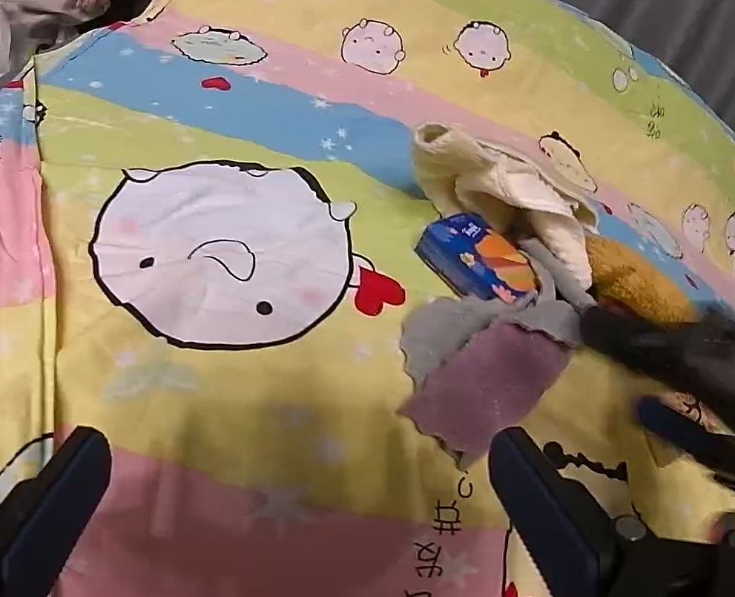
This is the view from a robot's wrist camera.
The spot at (101, 573) is at a depth of 11.2 centimeters.
The camera is separated from the spot at (70, 497) by 7.5 centimeters.
A straight line from the spot at (101, 573) to the spot at (571, 53) would be 69.0 centimeters long.
Looking at the spot at (381, 76) and the spot at (72, 342), what sits nearer the lens is the spot at (72, 342).
The actual distance between the spot at (277, 163) and the spot at (70, 497) is close to 26.0 centimeters.
Measured from the camera, the spot at (277, 163) is 29.8 centimeters away.
